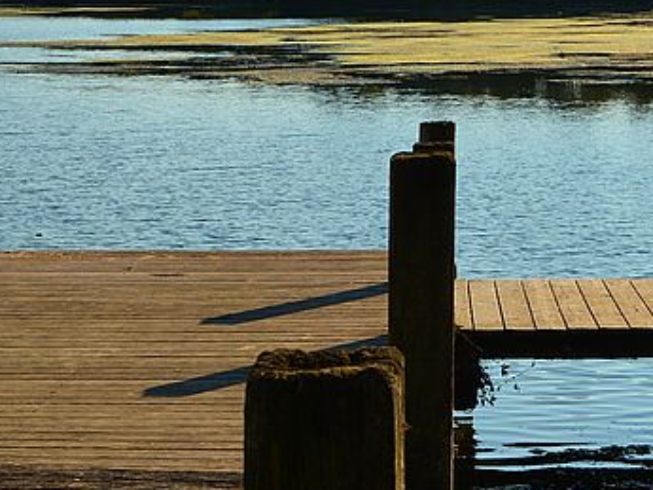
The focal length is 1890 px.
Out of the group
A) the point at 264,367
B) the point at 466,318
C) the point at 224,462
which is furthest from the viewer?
the point at 466,318

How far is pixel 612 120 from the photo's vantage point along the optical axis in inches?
1279

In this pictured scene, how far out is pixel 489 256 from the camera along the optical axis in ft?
58.6

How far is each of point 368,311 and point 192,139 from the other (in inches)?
764

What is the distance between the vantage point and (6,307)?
1088 centimetres

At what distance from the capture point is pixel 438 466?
7531mm

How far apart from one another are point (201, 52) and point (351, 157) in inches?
1339

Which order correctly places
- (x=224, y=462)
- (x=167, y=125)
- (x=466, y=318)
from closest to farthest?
(x=224, y=462) → (x=466, y=318) → (x=167, y=125)

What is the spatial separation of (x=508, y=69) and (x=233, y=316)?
37.2 metres

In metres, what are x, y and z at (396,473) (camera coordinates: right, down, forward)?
(0.13, 0.43, 3.56)

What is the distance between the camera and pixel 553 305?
10909 millimetres

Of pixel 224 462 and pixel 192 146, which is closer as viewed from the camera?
pixel 224 462

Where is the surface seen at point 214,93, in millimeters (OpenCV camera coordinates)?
(-2332, -3163, 39490)

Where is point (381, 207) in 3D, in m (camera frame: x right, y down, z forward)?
(0.63, -0.44, 21.84)

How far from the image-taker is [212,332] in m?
9.97

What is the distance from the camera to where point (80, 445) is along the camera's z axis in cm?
727

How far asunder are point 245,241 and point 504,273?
136 inches

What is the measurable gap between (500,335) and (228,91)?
30155mm

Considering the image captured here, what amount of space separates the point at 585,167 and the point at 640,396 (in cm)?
1353

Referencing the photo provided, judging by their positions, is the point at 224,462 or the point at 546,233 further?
the point at 546,233

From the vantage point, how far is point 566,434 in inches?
440

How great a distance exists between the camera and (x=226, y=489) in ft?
20.9
